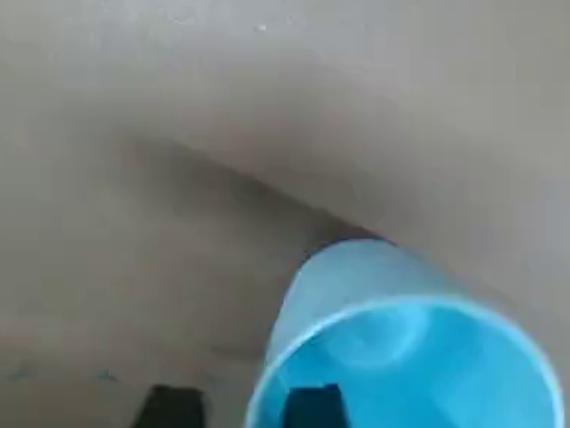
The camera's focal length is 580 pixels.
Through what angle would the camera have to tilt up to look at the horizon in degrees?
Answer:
77 deg
